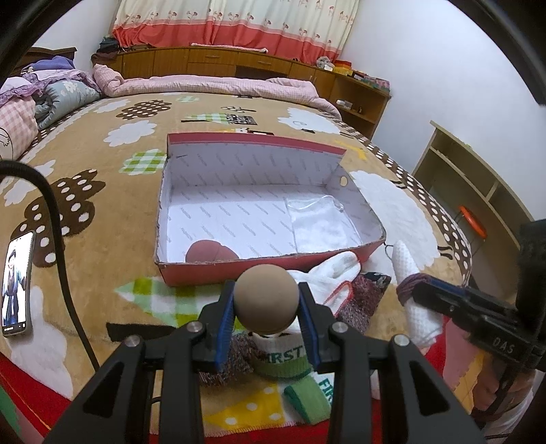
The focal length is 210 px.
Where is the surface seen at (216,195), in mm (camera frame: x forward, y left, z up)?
(300, 70, 57)

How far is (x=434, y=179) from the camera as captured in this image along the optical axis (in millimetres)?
1120

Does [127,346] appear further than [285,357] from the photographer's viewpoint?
No

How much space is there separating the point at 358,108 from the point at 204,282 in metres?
2.459

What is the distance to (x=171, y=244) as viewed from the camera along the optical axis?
0.232 m

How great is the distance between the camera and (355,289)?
20.5cm

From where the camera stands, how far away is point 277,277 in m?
0.102

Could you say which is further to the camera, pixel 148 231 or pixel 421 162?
pixel 421 162

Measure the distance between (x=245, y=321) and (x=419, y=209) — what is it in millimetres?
554

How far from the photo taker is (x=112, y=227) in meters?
0.224

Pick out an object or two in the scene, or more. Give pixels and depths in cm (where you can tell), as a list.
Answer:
- black cable (58,239)
- phone (17,283)
- red ball (210,253): 19.8 cm
- white folded cloth (322,225): 29.7 cm
- brown soft ball (266,299): 9.5 cm
- open red box (239,213): 28.5 cm

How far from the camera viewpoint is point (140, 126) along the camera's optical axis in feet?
1.571

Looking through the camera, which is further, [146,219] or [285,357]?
[146,219]

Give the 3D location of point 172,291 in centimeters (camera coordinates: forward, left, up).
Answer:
(19.4, 9.4, -6.0)

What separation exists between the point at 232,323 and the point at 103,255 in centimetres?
20.3

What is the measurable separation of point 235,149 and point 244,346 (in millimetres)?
244

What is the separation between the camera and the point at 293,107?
35.60 inches

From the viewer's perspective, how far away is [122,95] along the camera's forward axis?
29.89 inches
